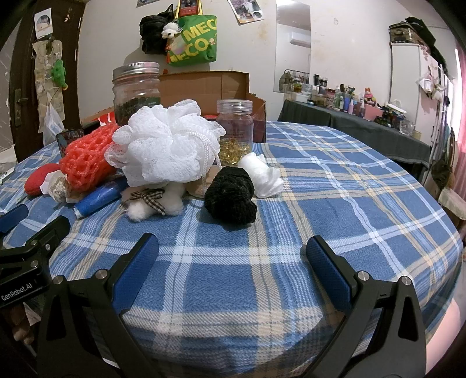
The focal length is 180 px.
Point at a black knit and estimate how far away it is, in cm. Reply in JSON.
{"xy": [227, 198], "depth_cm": 11.7}
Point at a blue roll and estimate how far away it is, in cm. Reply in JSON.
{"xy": [110, 190], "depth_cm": 13.8}
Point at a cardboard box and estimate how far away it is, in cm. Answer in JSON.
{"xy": [206, 87], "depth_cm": 46.3}
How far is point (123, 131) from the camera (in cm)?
11.9
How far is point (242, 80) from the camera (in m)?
0.454
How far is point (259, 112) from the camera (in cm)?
26.3
